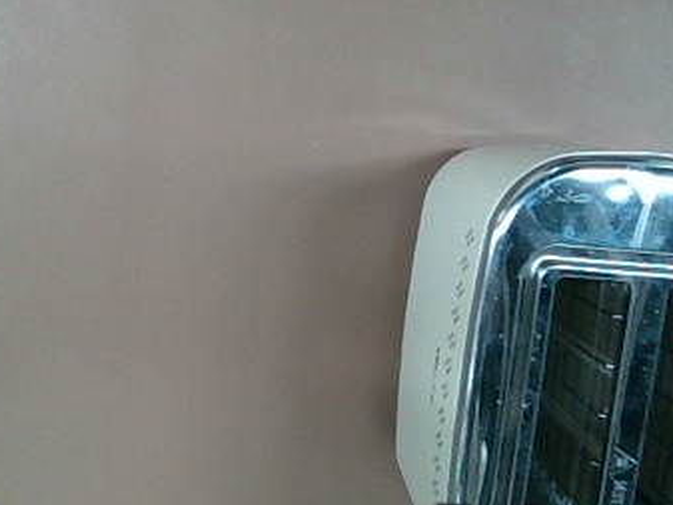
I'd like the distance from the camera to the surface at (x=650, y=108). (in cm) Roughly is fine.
53cm.
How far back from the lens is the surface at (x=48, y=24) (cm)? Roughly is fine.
49cm.
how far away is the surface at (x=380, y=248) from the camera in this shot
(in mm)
533mm.
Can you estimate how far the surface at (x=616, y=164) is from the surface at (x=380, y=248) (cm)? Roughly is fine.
20cm.
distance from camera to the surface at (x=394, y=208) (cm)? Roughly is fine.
53cm.
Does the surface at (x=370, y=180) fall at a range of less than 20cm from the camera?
No.
